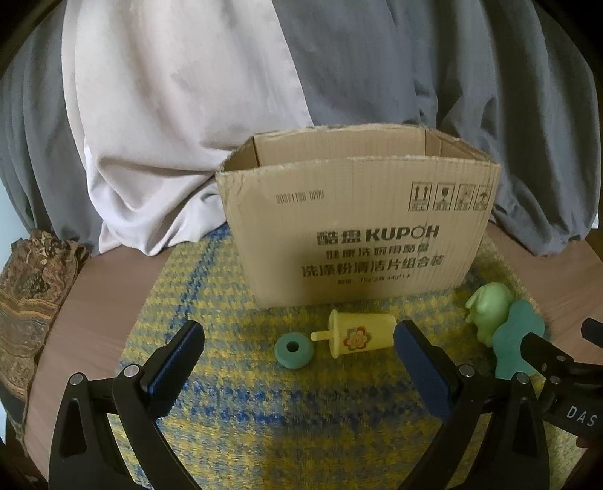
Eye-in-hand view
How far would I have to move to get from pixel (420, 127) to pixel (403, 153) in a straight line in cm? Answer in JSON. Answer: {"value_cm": 4.5}
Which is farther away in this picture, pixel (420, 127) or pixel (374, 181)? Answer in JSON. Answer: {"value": "pixel (420, 127)"}
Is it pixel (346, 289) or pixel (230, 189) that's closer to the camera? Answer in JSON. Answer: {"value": "pixel (230, 189)"}
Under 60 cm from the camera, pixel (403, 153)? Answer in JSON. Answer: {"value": true}
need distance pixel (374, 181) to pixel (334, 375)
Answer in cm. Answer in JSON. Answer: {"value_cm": 15.9}
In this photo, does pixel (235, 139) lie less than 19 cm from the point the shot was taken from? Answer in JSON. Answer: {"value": false}
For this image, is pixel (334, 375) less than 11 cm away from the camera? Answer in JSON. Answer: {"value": false}
